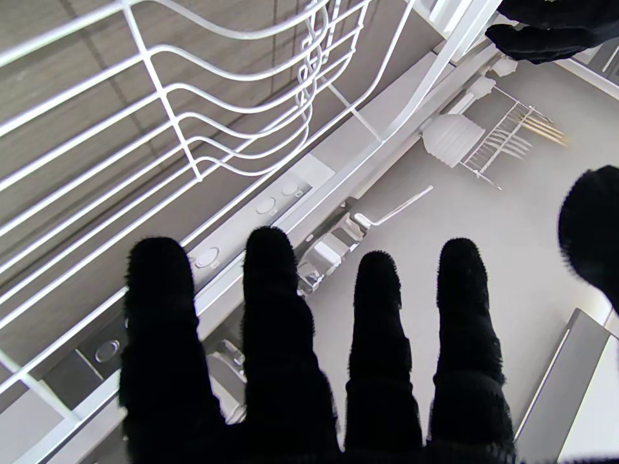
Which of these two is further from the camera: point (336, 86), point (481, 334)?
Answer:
point (336, 86)
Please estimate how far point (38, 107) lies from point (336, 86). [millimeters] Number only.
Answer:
328
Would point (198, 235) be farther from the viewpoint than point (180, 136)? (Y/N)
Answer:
Y
